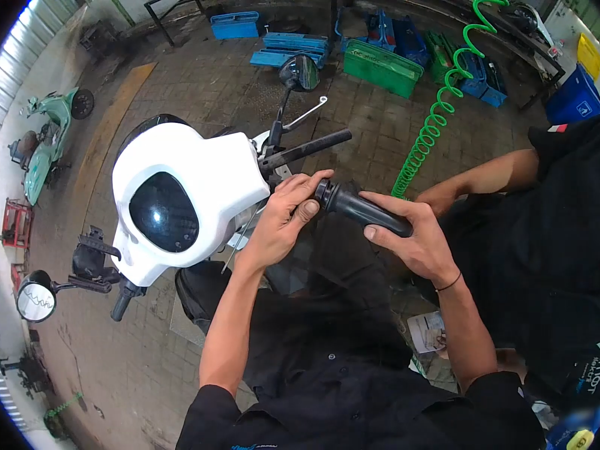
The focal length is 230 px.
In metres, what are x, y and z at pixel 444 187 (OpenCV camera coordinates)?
(0.300, -0.077, 0.410)

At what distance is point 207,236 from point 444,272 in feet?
1.134

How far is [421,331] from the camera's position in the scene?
0.606 meters

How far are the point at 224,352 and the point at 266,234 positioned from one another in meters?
0.200

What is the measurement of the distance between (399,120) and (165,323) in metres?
2.181

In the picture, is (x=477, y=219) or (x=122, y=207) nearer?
(x=122, y=207)

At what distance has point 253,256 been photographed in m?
0.313

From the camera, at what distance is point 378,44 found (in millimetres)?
1246

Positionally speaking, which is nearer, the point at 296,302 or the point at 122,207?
the point at 122,207

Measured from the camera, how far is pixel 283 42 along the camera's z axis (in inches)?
56.52

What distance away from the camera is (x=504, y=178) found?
1.077 ft

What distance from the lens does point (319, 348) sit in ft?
1.348

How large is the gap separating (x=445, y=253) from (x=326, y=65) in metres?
1.875

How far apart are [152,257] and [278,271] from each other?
724mm

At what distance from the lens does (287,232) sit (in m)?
0.296

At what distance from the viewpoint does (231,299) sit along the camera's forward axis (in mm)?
320

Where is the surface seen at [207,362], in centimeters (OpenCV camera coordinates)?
(-15.1, 22.0, 30.4)

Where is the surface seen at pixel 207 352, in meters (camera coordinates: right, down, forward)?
(-0.149, 0.202, 0.310)

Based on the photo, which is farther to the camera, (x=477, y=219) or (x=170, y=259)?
(x=477, y=219)

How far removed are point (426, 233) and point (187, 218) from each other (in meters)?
0.340

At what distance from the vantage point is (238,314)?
1.059 feet
